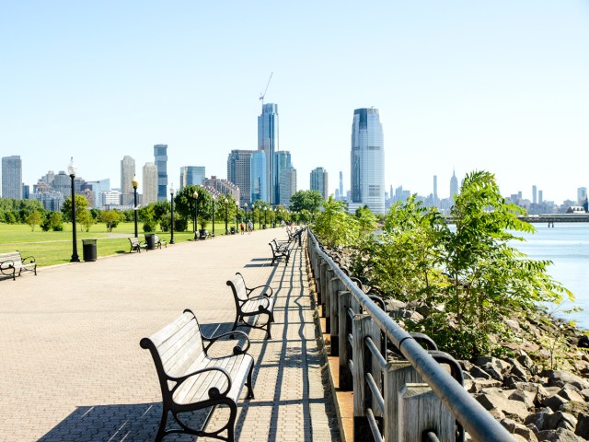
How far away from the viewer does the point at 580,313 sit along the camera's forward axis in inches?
691

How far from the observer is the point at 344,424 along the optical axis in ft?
14.0

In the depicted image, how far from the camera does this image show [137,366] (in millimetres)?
6684

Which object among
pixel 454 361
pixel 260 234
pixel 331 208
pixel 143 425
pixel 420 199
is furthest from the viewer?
pixel 260 234

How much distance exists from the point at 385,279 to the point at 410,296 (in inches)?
53.3

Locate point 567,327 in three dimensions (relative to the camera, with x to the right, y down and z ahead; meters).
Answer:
(6.73, 2.62, 13.11)

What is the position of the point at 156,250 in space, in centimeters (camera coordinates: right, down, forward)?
(-822, 173, 3173)

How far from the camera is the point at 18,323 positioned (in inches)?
373

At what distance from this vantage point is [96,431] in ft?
14.9

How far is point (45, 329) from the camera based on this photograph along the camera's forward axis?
29.5ft

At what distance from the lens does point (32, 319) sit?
32.5ft

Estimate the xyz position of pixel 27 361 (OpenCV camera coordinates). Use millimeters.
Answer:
(-3465, 1819, 6887)

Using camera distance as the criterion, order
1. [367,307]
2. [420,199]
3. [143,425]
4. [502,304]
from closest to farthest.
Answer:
[367,307]
[143,425]
[502,304]
[420,199]

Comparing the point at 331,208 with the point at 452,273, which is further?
the point at 331,208

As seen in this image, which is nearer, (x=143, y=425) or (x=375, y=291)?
(x=143, y=425)

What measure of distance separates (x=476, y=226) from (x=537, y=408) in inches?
98.5

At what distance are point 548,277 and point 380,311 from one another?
5.54m

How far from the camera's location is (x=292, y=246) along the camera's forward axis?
36156 millimetres

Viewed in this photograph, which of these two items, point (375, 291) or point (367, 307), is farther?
point (375, 291)

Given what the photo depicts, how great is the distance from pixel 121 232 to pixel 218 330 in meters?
61.6

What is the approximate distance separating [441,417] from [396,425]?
0.64 metres

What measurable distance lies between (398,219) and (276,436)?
28.4ft

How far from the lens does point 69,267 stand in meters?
20.2
